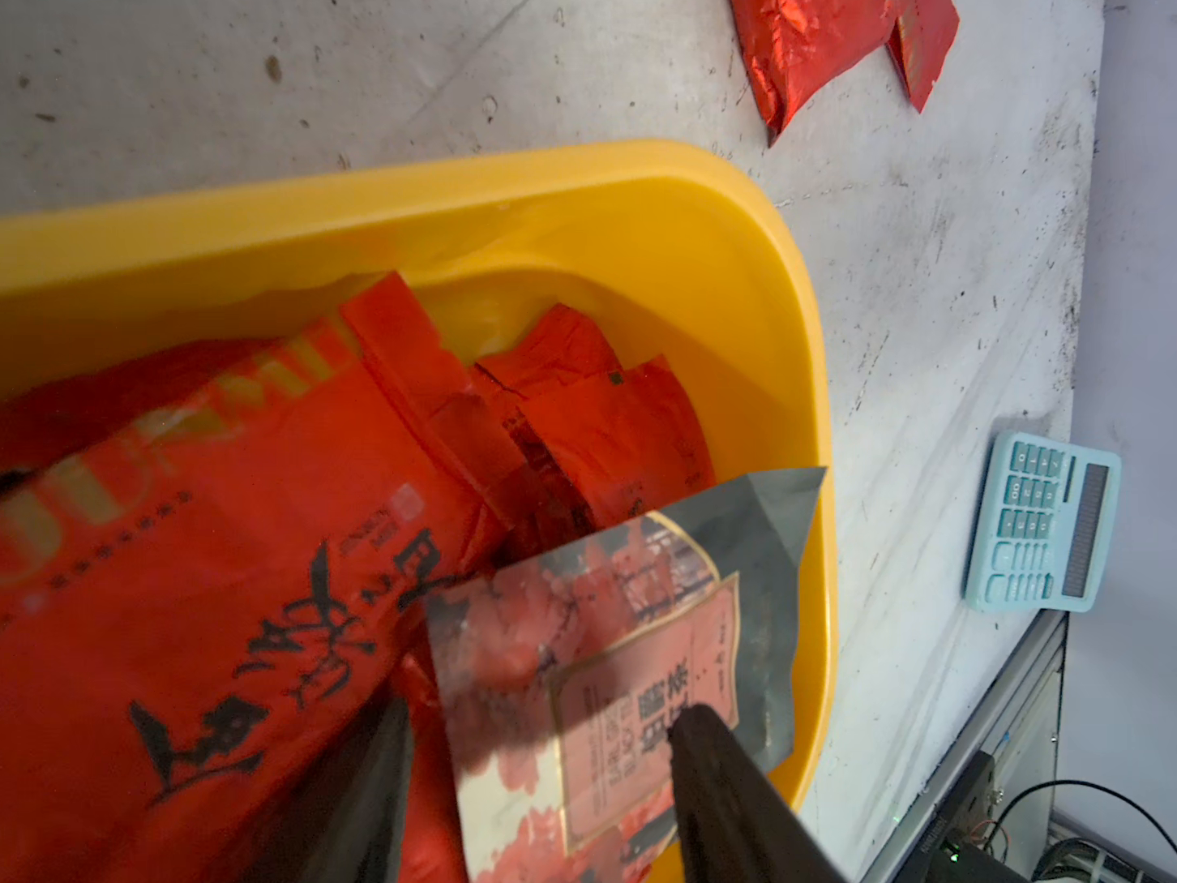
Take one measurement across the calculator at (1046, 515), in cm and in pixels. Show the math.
Physical span ~ 11.7 cm
Opposite edges: (1028, 608), (1061, 443)
Span in the image = sqrt((1061 - 1028)**2 + (608 - 443)**2) = 168 px
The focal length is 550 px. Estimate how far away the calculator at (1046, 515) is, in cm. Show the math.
Depth = focal length * physical span / span in the image = 550 * 11.7 / 168 = 38.3 cm
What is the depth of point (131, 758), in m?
0.067
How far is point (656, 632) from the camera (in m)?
0.107
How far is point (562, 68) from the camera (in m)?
0.151
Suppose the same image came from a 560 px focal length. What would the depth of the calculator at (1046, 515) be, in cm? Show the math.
Depth = focal length * physical span / span in the image = 560 * 11.7 / 168 = 39.0 cm
